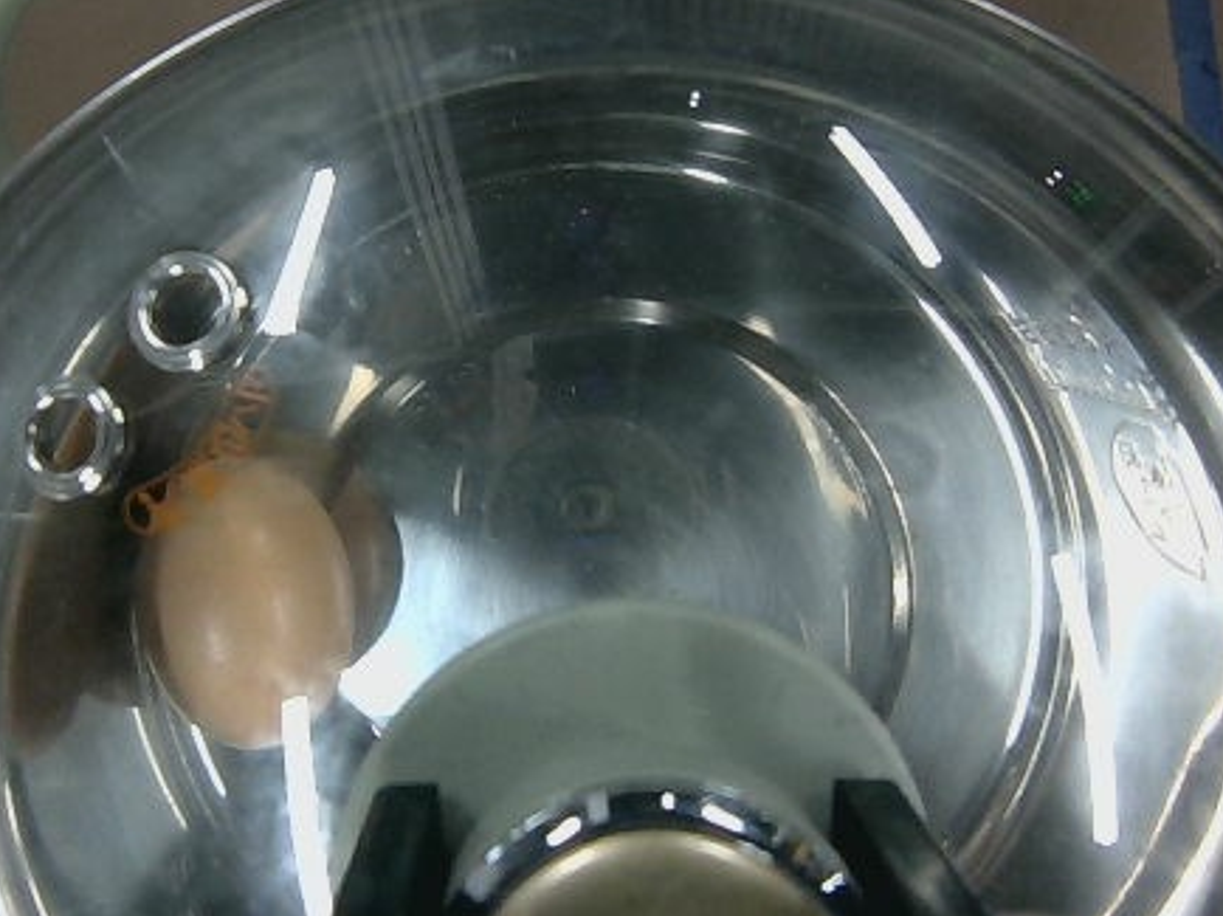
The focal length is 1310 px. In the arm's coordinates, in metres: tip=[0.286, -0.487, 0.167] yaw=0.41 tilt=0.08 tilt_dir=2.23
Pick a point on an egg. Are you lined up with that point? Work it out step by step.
Egg: pixel (252, 579)
Spot straight below the gripper: (632, 852)
Offset right in the picture ≈ -0.068 m
Offset up in the picture ≈ 0.019 m
Picture right, in the arm's axes = (cos(yaw), sin(yaw)) = (cos(0.41), sin(0.41)) = (0.917, 0.399)
Picture up, in the arm's axes = (-sin(yaw), cos(yaw)) = (-0.399, 0.917)
Move = offset right × picture right + offset up × picture up = -0.068 × (0.917, 0.399) + 0.019 × (-0.399, 0.917) = (-0.070, -0.010) m
New position = tip + move = (0.286, -0.487) + (-0.070, -0.010) = (0.216, -0.497) m
Distance to move = √((-0.070)² + (-0.010)²) = 0.071 m
Lined up (within 0.02 m)? 0.071 ≥ 0.02, so no
